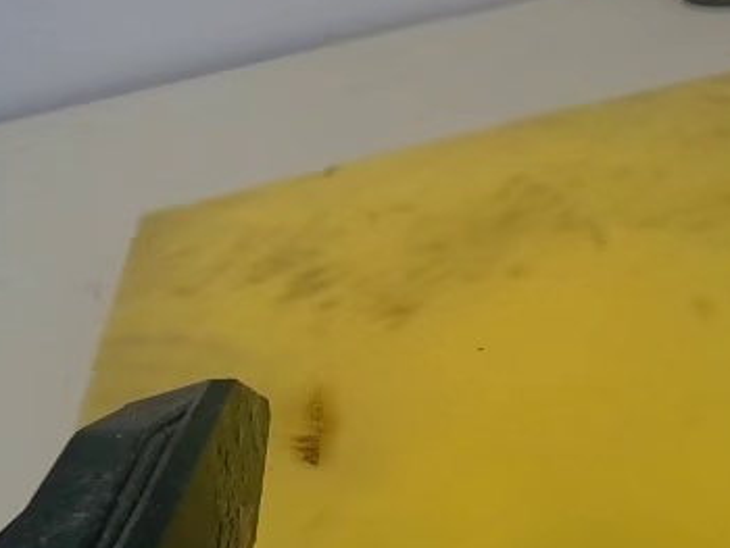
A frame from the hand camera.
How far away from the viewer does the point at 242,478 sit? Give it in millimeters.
90 millimeters.
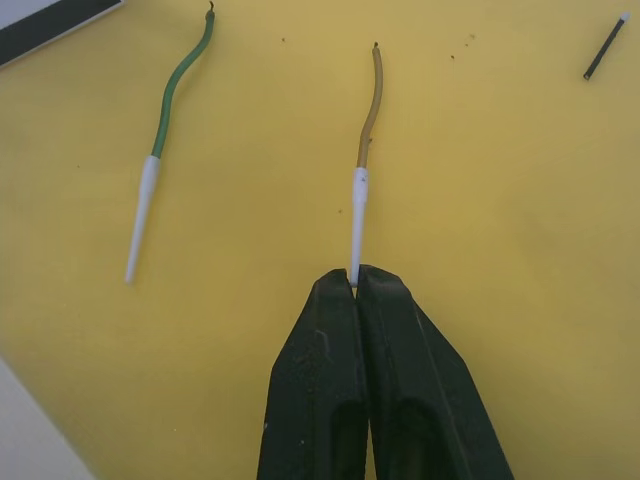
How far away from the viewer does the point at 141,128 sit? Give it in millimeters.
142 millimeters.
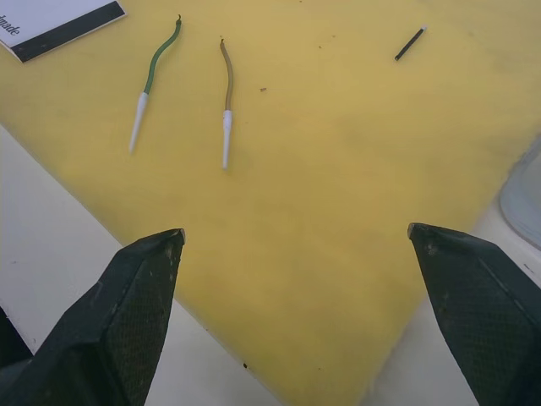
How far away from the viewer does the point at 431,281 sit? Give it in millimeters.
89 millimeters.
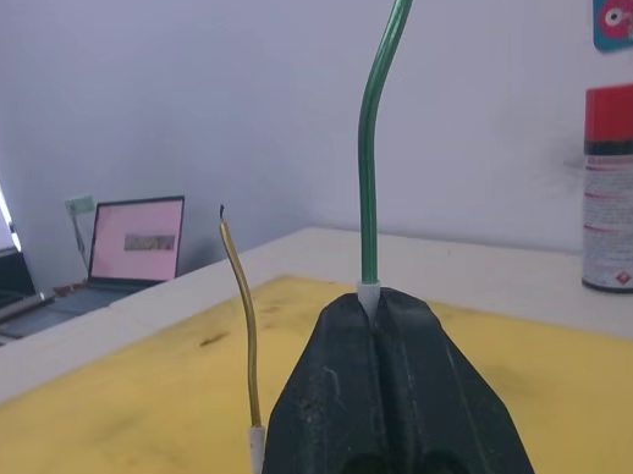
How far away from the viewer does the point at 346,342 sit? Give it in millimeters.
74 millimeters.
